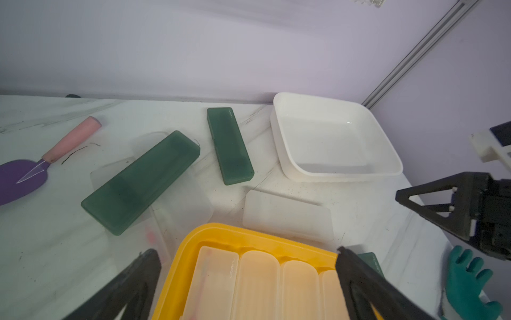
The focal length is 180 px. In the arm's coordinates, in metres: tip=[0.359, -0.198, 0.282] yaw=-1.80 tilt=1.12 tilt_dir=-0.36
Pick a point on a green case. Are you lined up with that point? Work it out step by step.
Green case: pixel (125, 197)
Spot straight below the gripper: (209, 285)
Error right in the image ≈ -0.151 m
Error up in the image ≈ 0.106 m
Image right, in the arm's axes = (cos(yaw), sin(yaw)) = (cos(-1.80), sin(-1.80)) = (-0.227, -0.974)
Image up, in the arm's axes = (-sin(yaw), cos(yaw)) = (0.974, -0.227)
Move = error right × image right + error up × image up = -0.151 × (-0.227, -0.974) + 0.106 × (0.974, -0.227) = (0.138, 0.123) m
Target = tip + move = (0.359, -0.198) + (0.138, 0.123) = (0.497, -0.075) m
Length of the move = √(0.138² + 0.123²) = 0.185 m
Lined up (within 0.02 m)? 0.185 ≥ 0.02, so no
